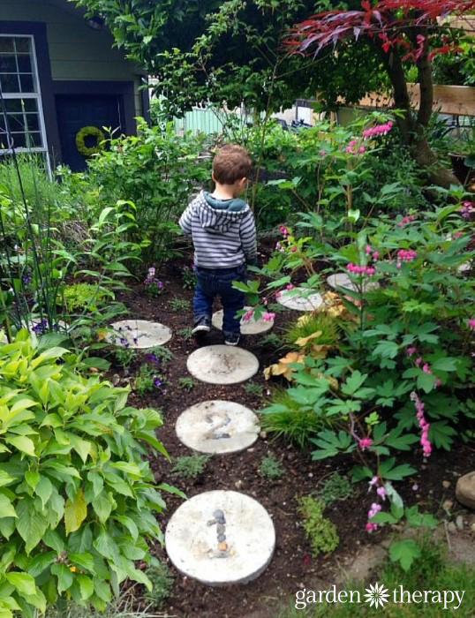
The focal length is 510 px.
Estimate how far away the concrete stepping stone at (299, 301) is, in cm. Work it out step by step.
Opposite edges: (276, 295), (322, 303)
Physical size ~ 33.2 cm
Size in pixels = sqrt((322 - 276)**2 + (303 - 295)**2) = 47 px
Depth = focal length * physical size / size in pixels = 510 * 33.2 / 47 = 360.3 cm
